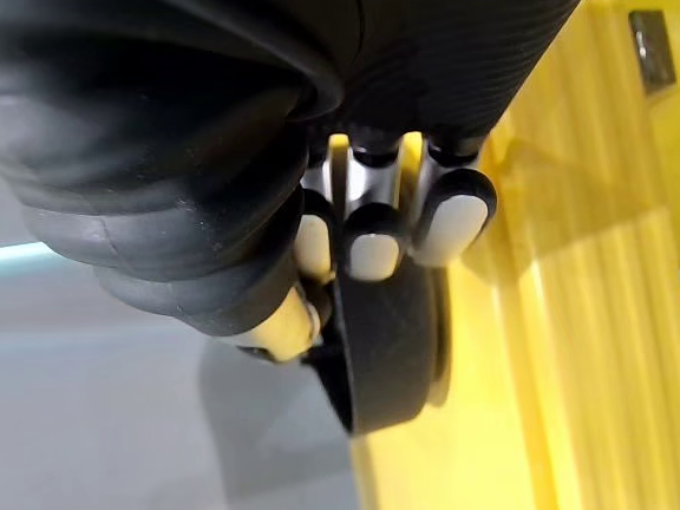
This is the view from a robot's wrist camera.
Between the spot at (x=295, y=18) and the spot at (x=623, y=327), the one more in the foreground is the spot at (x=295, y=18).
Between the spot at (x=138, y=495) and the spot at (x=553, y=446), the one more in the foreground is the spot at (x=553, y=446).
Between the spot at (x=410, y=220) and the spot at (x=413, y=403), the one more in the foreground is the spot at (x=410, y=220).
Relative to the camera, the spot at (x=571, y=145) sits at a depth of 12.9 cm.
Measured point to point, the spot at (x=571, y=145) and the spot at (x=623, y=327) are 6.5 cm apart.
